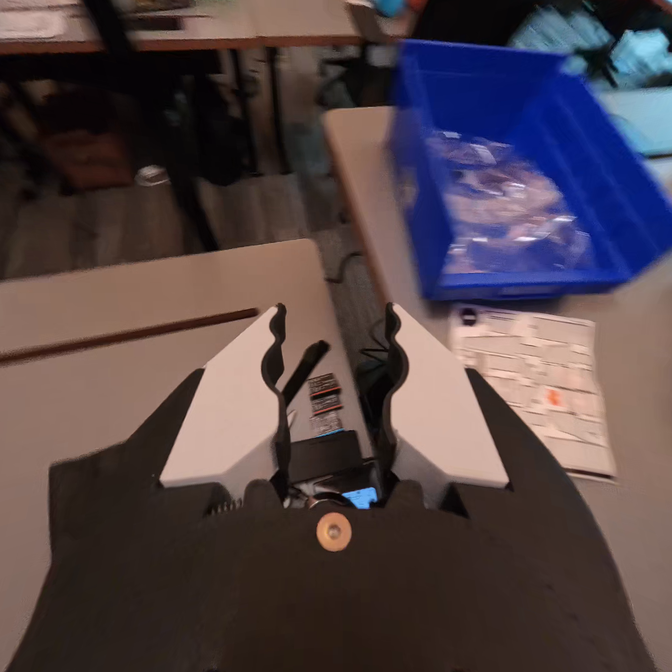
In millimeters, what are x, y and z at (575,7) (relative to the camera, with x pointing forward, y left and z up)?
(2973, -2526, 3460)

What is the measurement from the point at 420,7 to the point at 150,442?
4.170 feet

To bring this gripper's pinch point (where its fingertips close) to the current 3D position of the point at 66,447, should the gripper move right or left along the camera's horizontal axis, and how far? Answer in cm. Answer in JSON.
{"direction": "left", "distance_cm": 44.3}

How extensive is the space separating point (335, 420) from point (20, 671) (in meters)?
0.480

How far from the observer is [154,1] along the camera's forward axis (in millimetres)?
1101

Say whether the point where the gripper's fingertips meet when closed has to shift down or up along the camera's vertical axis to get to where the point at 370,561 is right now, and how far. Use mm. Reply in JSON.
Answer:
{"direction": "down", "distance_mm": 52}

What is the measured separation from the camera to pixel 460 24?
35.75 inches

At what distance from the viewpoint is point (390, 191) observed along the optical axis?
14.52 inches

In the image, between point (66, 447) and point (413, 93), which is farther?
point (66, 447)

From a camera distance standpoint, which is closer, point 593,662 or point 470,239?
point 593,662

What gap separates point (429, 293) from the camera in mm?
276

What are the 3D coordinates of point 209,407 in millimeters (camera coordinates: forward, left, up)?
(78, 35, -20)

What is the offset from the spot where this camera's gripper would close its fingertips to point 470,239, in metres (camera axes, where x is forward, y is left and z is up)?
(0.155, -0.146, 0.090)

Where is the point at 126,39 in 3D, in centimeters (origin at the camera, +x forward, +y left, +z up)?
(38.0, 28.1, 39.9)

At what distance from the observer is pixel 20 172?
5.227ft

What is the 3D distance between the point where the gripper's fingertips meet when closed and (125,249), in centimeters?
176.8

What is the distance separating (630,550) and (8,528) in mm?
762

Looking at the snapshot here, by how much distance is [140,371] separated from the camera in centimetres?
51.7

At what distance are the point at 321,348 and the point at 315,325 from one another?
2.16 inches

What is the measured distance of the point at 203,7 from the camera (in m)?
1.173

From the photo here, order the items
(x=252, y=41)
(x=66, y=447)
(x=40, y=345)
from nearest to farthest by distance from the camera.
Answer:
(x=66, y=447), (x=40, y=345), (x=252, y=41)

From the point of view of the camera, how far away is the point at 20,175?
1584mm

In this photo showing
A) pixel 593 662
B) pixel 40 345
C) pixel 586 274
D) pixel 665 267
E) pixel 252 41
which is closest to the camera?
pixel 593 662

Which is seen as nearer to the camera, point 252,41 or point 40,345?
point 40,345

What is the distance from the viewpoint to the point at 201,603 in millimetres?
41

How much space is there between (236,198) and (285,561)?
192.5 cm

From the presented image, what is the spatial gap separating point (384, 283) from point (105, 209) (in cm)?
192.6
